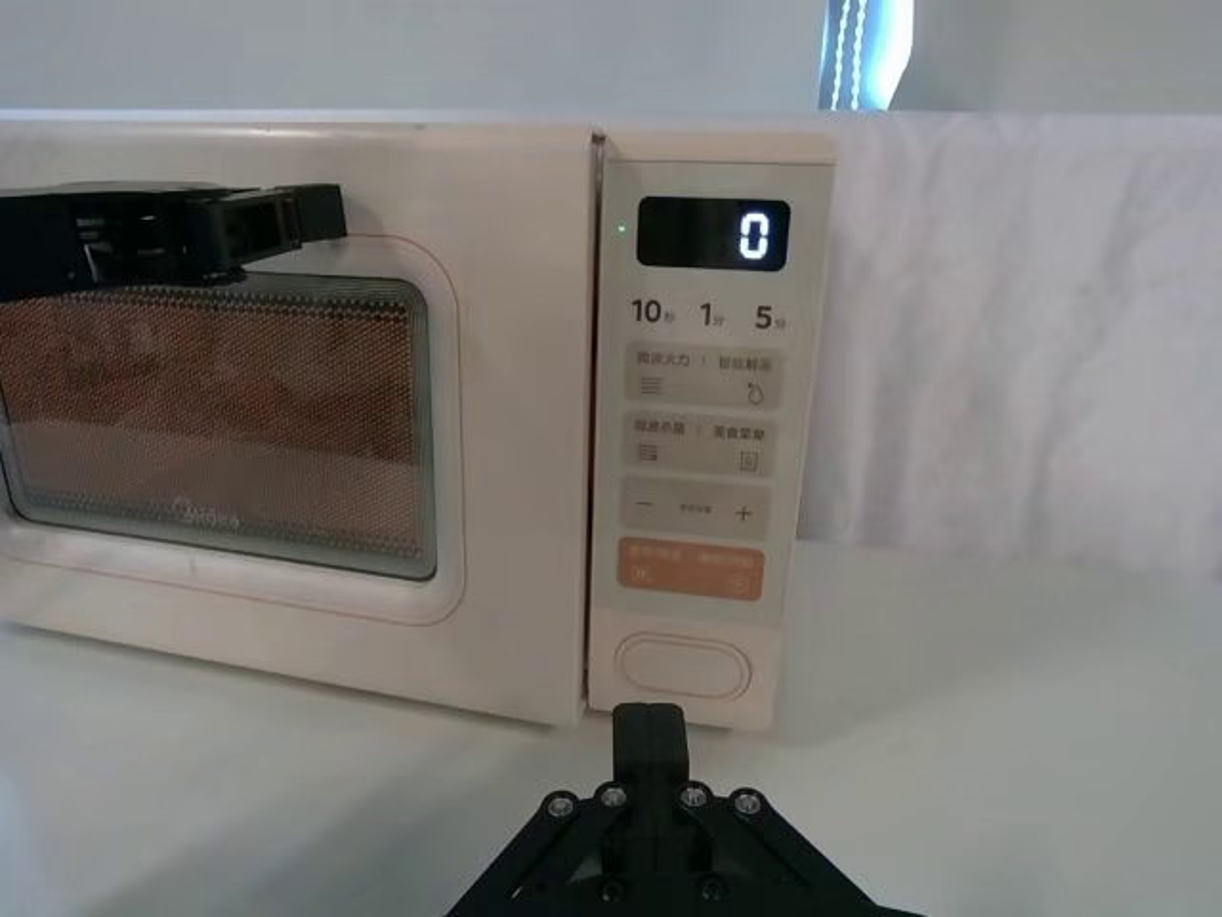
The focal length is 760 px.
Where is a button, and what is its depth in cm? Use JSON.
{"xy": [663, 663], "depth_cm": 32.1}
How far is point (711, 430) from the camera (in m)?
0.285
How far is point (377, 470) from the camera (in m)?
0.324
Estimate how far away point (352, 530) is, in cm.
33.5
